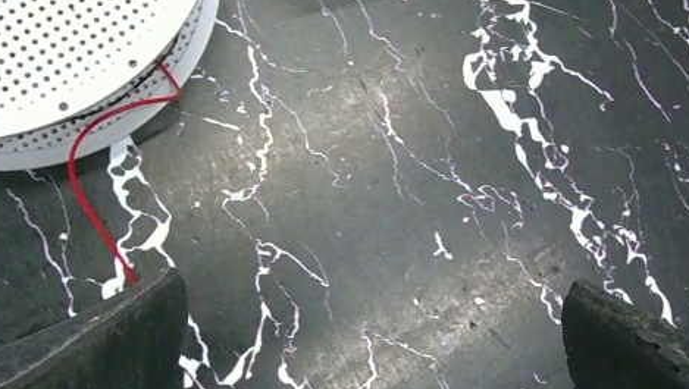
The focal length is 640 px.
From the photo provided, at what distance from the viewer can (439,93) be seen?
0.339 m

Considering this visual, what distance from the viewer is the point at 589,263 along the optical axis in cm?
34.3

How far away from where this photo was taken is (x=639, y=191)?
0.354 m

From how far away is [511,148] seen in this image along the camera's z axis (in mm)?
343

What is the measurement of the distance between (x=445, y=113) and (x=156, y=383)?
9.48 inches

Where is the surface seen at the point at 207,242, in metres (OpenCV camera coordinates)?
(-0.065, 0.023, 0.309)

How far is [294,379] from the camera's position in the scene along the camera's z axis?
12.14 inches

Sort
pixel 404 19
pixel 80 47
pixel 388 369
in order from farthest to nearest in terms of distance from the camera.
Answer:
pixel 404 19, pixel 388 369, pixel 80 47

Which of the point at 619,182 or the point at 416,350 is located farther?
the point at 619,182

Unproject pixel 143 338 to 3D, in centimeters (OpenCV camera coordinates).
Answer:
(-3.9, 2.8, 12.4)

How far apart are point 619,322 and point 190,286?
0.753 ft

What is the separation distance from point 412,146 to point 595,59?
0.405ft

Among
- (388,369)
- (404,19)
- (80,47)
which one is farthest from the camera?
(404,19)

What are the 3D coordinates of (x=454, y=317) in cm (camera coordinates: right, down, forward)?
(5.7, 6.4, 32.6)

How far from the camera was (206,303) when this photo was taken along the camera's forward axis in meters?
0.305

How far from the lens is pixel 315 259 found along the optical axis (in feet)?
1.040

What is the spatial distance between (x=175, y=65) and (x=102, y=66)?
0.069 meters

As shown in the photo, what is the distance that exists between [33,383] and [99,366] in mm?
20

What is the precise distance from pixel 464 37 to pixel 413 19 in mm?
30

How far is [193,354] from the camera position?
301 mm

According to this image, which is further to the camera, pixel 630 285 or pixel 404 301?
pixel 630 285

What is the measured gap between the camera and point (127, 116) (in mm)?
308

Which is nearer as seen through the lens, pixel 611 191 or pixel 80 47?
pixel 80 47
